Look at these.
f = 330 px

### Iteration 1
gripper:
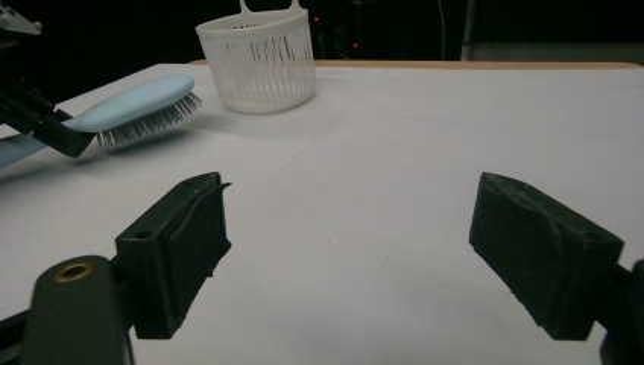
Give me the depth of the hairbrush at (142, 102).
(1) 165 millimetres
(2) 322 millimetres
2
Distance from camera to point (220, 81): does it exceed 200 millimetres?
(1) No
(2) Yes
2
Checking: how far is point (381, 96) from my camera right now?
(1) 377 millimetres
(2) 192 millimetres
1
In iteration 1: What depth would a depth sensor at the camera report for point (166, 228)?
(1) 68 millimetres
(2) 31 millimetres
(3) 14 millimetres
1
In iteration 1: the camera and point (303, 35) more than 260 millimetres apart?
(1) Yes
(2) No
1

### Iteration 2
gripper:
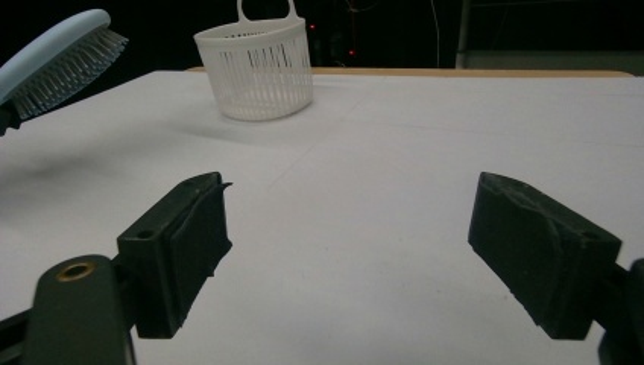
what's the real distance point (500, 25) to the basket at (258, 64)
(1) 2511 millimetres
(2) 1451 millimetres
2
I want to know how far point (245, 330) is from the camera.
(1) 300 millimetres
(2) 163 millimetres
2
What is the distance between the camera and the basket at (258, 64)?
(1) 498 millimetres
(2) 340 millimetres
2

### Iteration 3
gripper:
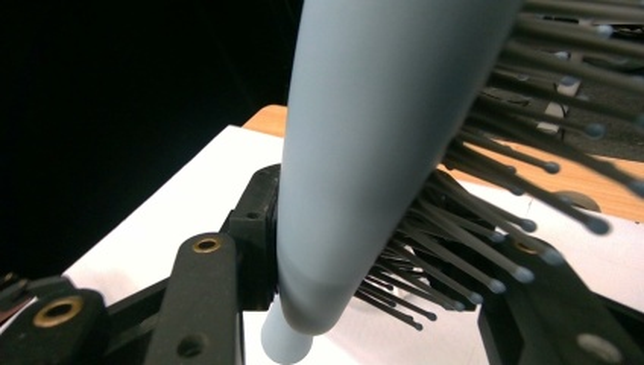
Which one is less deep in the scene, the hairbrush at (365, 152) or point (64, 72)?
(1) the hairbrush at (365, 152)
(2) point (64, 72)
1
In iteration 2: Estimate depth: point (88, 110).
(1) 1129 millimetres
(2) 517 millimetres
2
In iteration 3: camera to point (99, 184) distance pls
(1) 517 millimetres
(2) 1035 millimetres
2
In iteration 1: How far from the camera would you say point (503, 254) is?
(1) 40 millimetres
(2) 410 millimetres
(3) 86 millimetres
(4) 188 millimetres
3
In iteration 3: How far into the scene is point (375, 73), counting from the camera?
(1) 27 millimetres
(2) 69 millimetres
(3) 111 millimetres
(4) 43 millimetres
4
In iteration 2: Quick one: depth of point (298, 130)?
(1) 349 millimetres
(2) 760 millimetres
1
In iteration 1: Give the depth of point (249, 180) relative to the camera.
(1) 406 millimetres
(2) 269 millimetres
2
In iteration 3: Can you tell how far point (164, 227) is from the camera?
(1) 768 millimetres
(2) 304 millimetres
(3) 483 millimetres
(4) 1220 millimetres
3
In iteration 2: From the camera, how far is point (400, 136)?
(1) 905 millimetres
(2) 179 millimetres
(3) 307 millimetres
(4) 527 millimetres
3
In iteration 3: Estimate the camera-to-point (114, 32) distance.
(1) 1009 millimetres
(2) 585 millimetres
1
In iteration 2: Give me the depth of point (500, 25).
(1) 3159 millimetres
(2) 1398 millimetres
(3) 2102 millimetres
2
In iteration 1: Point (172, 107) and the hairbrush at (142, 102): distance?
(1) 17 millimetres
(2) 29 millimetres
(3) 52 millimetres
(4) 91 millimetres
2
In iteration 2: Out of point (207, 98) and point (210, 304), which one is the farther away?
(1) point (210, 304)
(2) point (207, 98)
2
